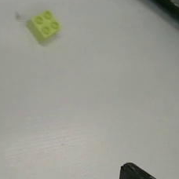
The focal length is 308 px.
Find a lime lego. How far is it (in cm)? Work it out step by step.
Position in the image: (44, 24)
Edges: (32, 34), (55, 18)
Span in pixels = sqrt((55 - 32)**2 + (34 - 18)**2) = 28 px
Real span ~ 3.6 cm
Distance from the camera = focal length * real span / span in pixels = 308 * 3.6 / 28 = 39.6 cm
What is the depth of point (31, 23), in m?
0.40
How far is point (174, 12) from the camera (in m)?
0.50
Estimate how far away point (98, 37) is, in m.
0.45
